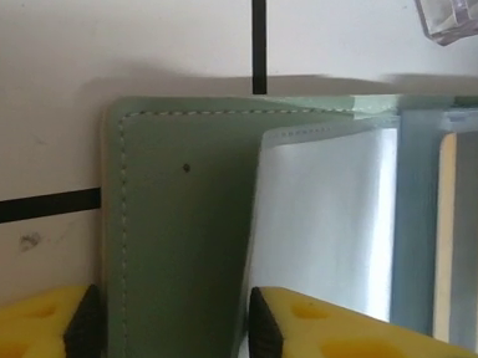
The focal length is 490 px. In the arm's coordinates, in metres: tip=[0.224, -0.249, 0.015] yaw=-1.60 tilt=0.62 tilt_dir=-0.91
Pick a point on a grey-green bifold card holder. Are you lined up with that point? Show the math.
Grey-green bifold card holder: pixel (177, 238)
Where the gripper would land, going straight down: (165, 300)
Error right in the image ≈ 0.003 m
Error up in the image ≈ 0.012 m
Image right, in the arm's axes = (cos(yaw), sin(yaw)) = (cos(-1.60), sin(-1.60)) = (-0.029, -1.000)
Image up, in the arm's axes = (-sin(yaw), cos(yaw)) = (1.000, -0.029)
Move = error right × image right + error up × image up = 0.003 × (-0.029, -1.000) + 0.012 × (1.000, -0.029) = (0.012, -0.003) m
Goal = tip + move = (0.224, -0.249) + (0.012, -0.003) = (0.236, -0.252) m
Length of the move = √(0.012² + (-0.003)²) = 0.012 m
Lined up (within 0.02 m)? 0.012 < 0.02, so yes
